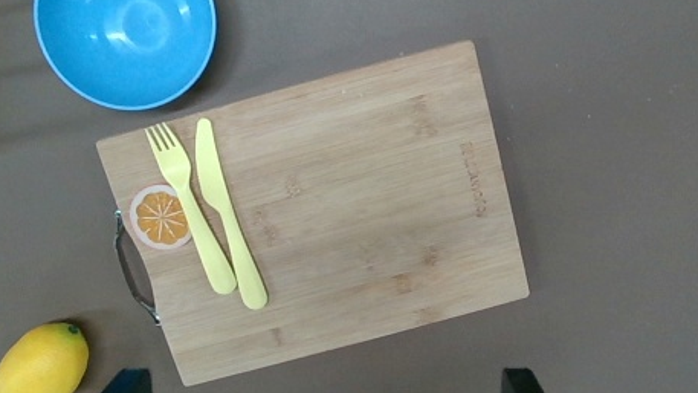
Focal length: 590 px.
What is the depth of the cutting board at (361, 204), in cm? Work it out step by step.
Real size: about 32.0 cm
Endpoints: (144, 262), (500, 168)
Size in pixels = sqrt((500 - 144)^2 + (262 - 168)^2) = 368 px
Distance from the camera = focal length * real size / size in pixels = 590 * 32.0 / 368 = 51.3 cm
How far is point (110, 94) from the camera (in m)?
0.461
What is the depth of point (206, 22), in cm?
46.0
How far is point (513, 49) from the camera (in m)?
0.508
